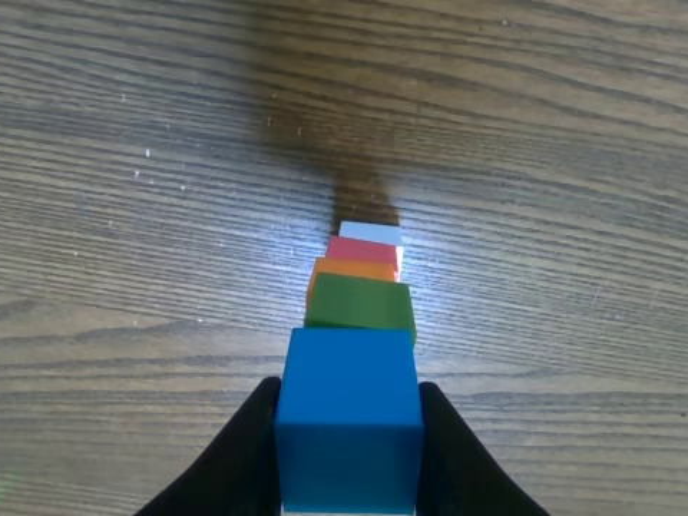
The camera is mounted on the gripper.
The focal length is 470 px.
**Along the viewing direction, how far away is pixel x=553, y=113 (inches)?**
7.3 inches

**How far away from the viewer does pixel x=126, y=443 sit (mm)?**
259 millimetres

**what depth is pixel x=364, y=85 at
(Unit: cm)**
18.6 centimetres

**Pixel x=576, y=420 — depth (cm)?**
23.7 centimetres

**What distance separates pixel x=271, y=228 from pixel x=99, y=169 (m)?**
0.078 metres

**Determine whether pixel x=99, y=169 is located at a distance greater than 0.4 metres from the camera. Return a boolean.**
False

